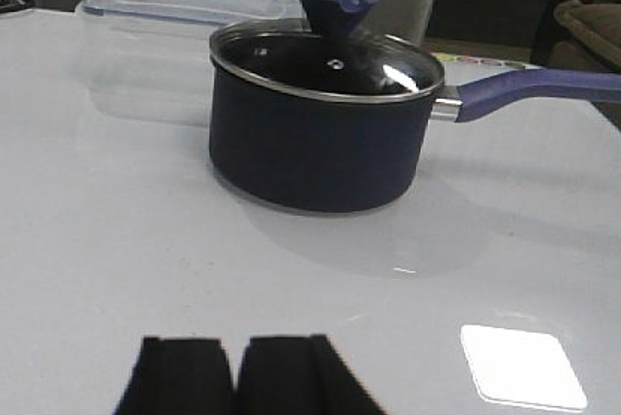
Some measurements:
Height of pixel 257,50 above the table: 9.4 cm
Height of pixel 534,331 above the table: 0.0 cm
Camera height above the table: 25.1 cm
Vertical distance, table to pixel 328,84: 9.4 cm
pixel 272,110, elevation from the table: 7.4 cm
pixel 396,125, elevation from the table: 7.1 cm
